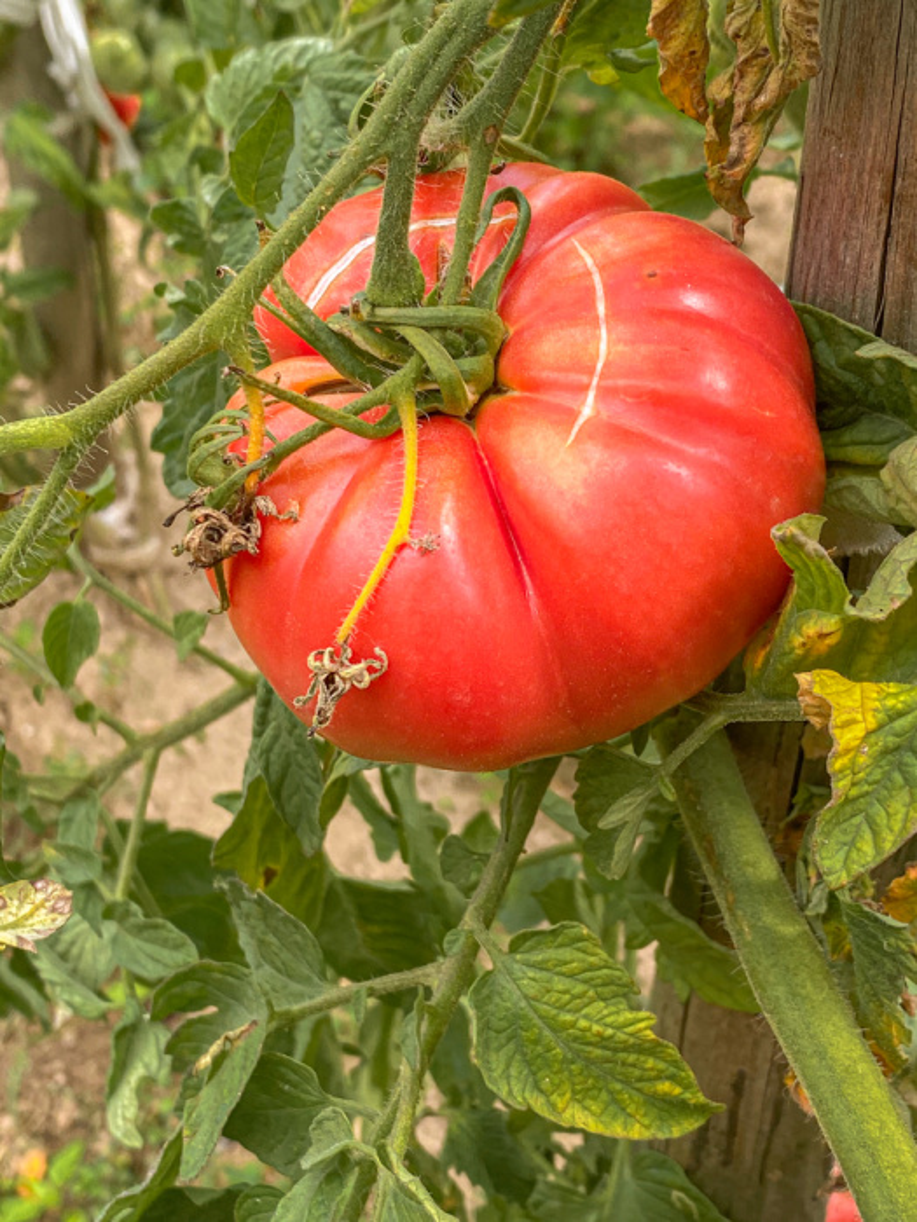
3D dist the green leaf @ (579,1041) to the yellow stem @ (402,514) ... 108 millimeters.
3D dist the tomato calyx @ (337,681) to point (802,491) ... 91 millimeters.
3D dist point (886,652) to the red tomato in background @ (545,486) ... 69 millimeters.
3D dist point (442,990) to point (290,995) ... 39 millimeters.
